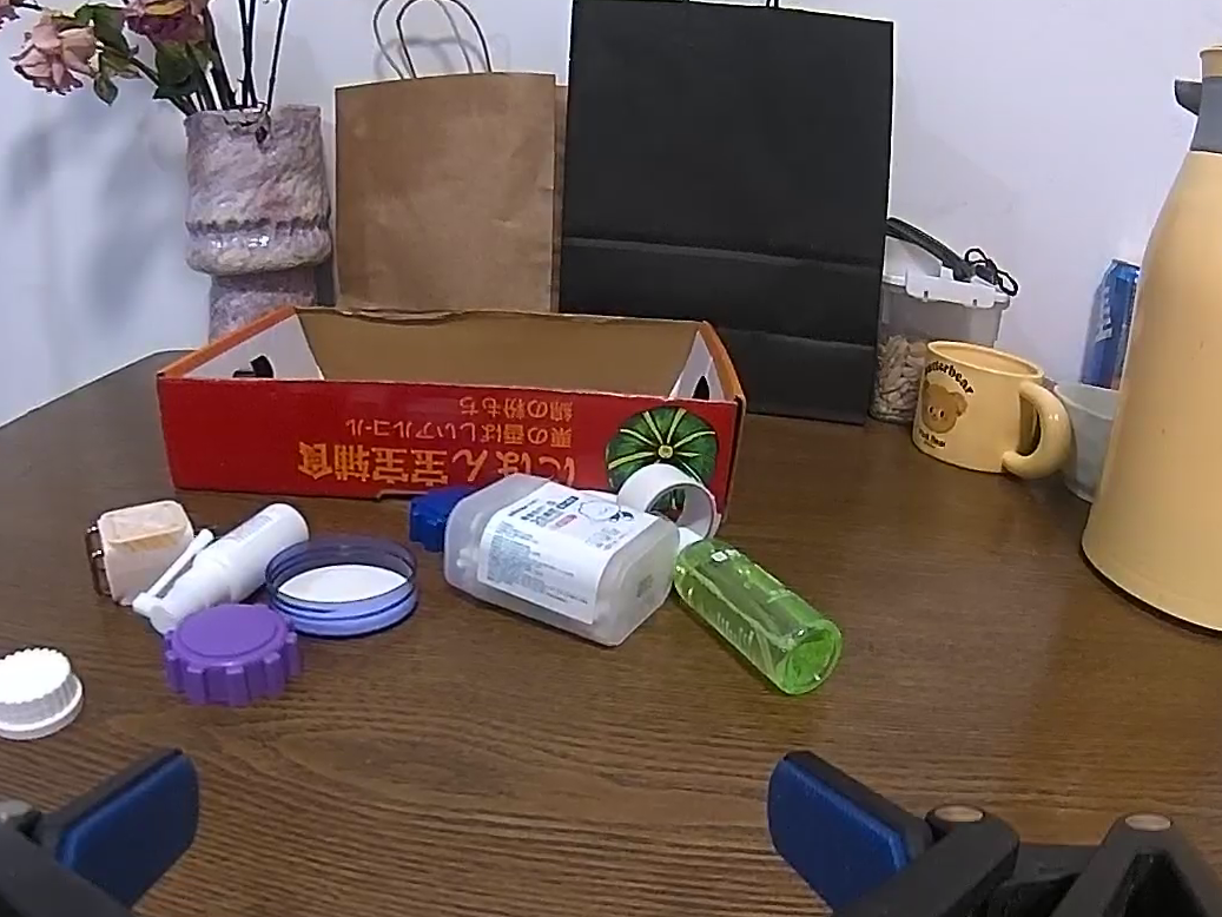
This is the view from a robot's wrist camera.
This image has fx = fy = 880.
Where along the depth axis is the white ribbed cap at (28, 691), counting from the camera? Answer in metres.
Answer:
about 0.295m
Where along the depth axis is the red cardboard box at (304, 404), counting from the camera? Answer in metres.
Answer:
about 0.476m
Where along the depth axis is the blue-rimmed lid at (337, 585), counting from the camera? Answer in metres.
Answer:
about 0.399m
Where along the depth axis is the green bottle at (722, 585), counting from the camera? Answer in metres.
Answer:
about 0.357m
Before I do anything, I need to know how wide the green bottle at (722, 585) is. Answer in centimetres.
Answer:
about 3.1cm
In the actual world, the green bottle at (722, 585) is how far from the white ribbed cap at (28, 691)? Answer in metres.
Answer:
about 0.280m
